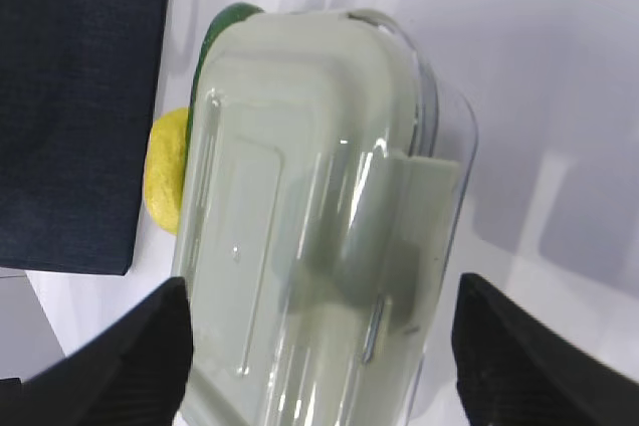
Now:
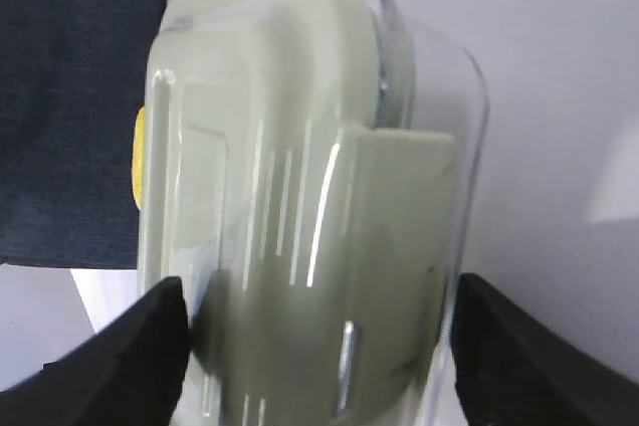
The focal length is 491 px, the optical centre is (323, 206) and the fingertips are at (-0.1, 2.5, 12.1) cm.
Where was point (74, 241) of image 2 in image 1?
[64, 245]
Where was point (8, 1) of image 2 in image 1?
[20, 21]
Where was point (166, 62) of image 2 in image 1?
[219, 84]
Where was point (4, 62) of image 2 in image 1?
[13, 77]
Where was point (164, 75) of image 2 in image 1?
[216, 95]
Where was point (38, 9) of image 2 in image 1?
[47, 29]
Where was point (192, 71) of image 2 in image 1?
[250, 96]
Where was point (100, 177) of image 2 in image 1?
[96, 185]
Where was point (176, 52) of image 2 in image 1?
[231, 77]
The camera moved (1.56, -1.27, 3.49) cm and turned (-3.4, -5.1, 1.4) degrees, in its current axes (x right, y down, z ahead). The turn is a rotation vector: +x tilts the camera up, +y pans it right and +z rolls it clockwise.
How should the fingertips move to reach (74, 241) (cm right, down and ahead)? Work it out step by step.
Same point in image 1: (64, 245)
Lens distortion: small
Without the rotation = (64, 245) rotated by (3.4, 5.1, -1.4) degrees = (119, 220)
Disparity in x = 119 - 74 = 45 px
Pixels from centre = 119 - 323 = -204 px
Depth = (focal length * move right - pixels from centre * move ahead) / disparity = (491 * 1.56 - (-204) * 3.49) / 45 = (765.96 - (-711.96)) / 45 = 1477.92 / 45 = 32.8 cm
Right of the camera ≈ -16.4 cm
Down from the camera ≈ 2.4 cm
From the fingertips = (right, down, depth) - fingertips = (-16.4, 2.4, 32.8) - (-0.1, 2.5, 12.1) = (-16.3, -0.1, 20.7) cm
Would the fingertips close on that exact spot? no
